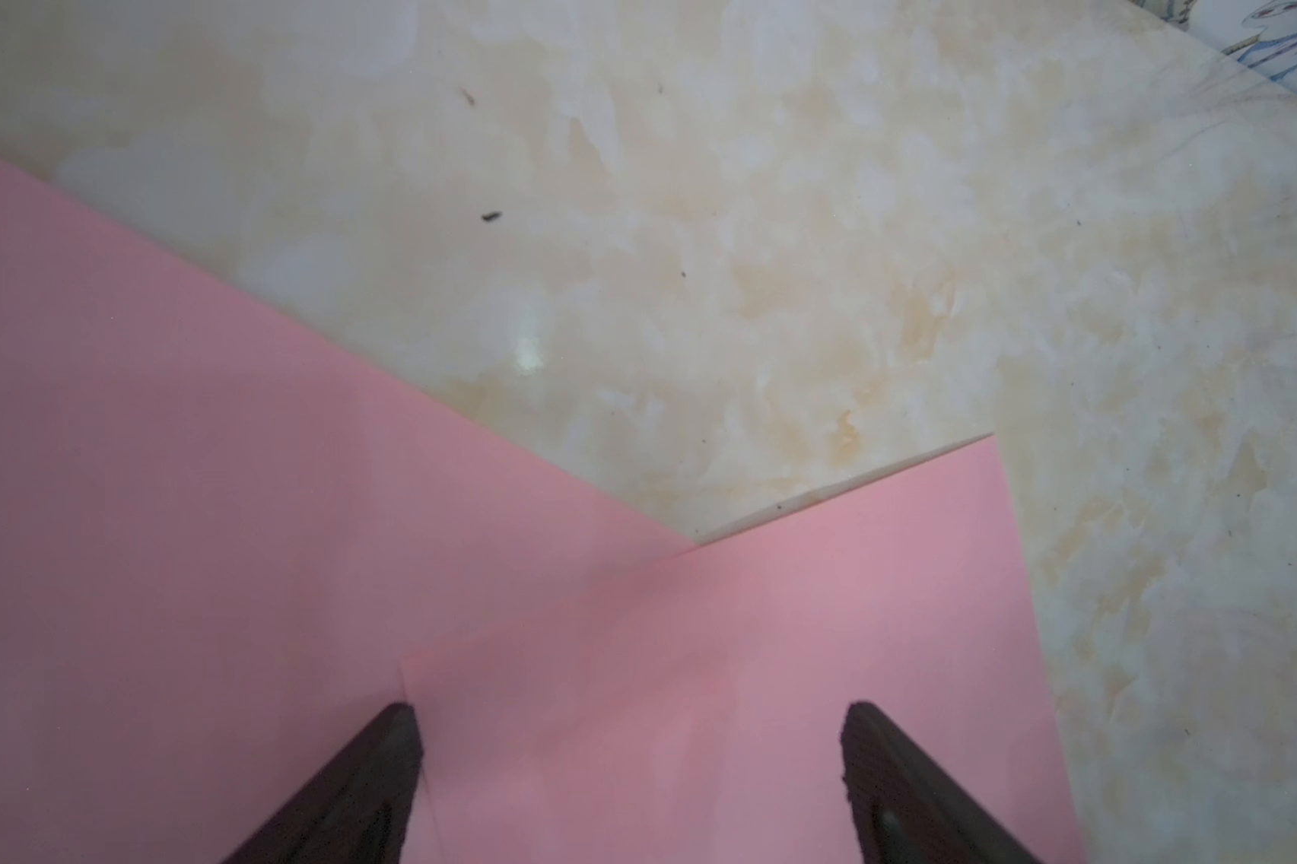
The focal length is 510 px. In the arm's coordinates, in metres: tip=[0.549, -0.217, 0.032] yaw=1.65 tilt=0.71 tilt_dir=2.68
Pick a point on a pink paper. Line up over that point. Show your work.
Pink paper: pixel (633, 724)
Where the gripper would land: (600, 700)
Offset right in the picture: about 0.008 m
Offset up in the picture: about -0.007 m
Picture right, in the arm's axes = (cos(yaw), sin(yaw)) = (cos(1.65), sin(1.65)) = (-0.079, 0.997)
Picture up, in the arm's axes = (-sin(yaw), cos(yaw)) = (-0.997, -0.079)
Move = offset right * picture right + offset up * picture up = 0.008 * (-0.079, 0.997) + (-0.007) * (-0.997, -0.079) = (0.006, 0.009) m
Target = tip + move = (0.549, -0.217) + (0.006, 0.009) = (0.555, -0.208) m
Length of the move = sqrt(0.006^2 + 0.009^2) = 0.011 m
Lined up to begin with (within 0.02 m)? 0.011 < 0.02, so yes
